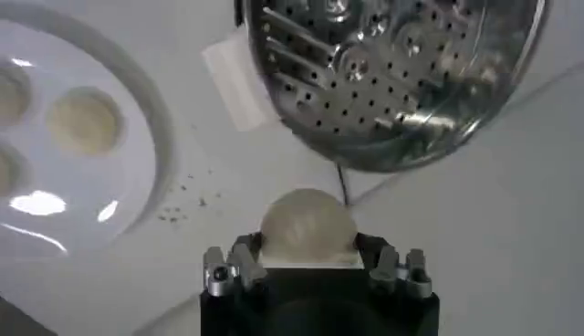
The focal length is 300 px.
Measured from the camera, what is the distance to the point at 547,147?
2.207 ft

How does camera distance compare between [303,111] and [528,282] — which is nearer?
[303,111]

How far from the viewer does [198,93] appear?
0.446m

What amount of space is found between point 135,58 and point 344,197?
1.363ft

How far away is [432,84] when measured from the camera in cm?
36.3

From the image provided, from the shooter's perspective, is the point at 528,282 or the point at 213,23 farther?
the point at 528,282

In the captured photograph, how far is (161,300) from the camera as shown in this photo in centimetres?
57.0

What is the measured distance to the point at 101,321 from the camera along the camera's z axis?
556mm

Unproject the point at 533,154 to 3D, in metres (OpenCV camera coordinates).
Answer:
(0.533, -0.043, 0.671)

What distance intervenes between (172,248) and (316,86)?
389 millimetres

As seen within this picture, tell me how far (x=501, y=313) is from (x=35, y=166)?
118.8 centimetres

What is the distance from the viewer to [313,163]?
1.783 feet

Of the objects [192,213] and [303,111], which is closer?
[303,111]

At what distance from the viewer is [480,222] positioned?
2.348 feet

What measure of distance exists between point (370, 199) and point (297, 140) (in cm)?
19.9

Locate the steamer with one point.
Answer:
(392, 78)

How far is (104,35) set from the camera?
15.26 inches

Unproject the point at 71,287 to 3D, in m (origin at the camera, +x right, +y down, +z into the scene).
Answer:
(-0.385, 0.194, 0.513)
